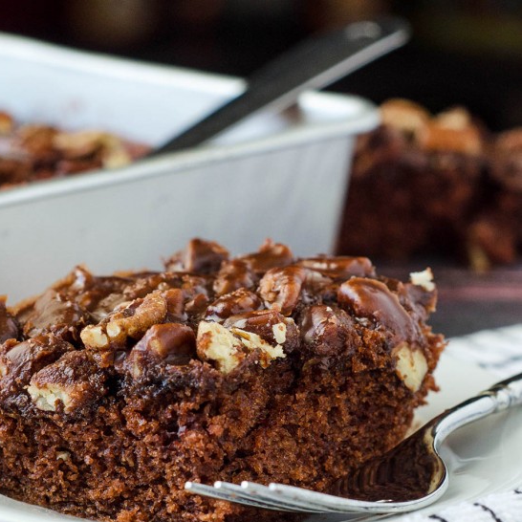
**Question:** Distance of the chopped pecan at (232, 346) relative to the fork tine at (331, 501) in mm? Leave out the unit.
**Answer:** 31

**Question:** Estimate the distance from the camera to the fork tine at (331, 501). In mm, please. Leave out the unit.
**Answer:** 261

